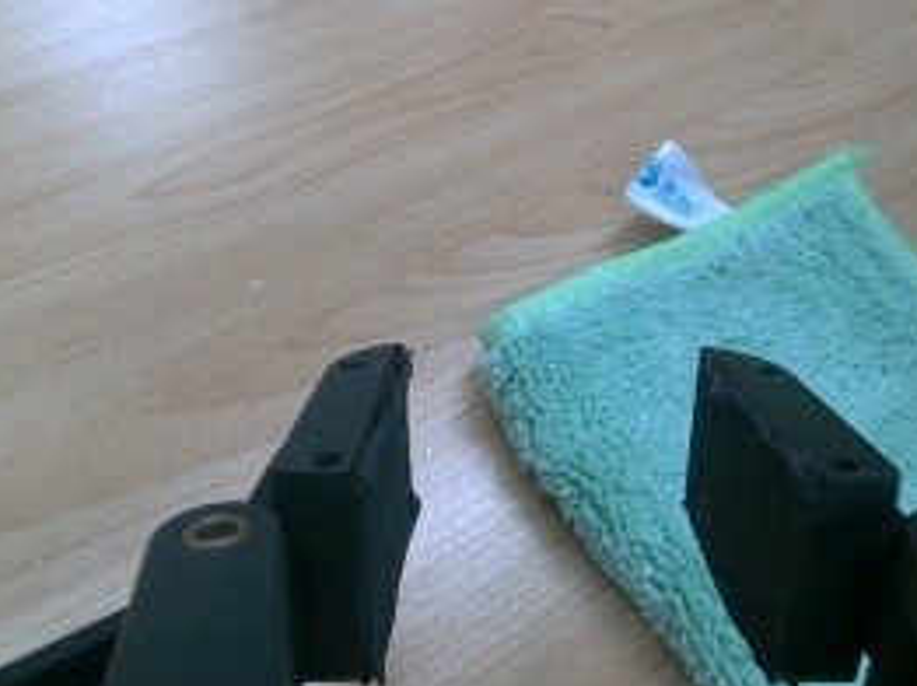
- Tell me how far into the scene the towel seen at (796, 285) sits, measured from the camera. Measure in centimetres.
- 19.6 centimetres
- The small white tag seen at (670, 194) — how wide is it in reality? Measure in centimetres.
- 2.2 centimetres
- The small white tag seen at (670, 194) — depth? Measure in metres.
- 0.196 metres
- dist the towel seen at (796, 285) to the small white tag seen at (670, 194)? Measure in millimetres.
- 40 millimetres
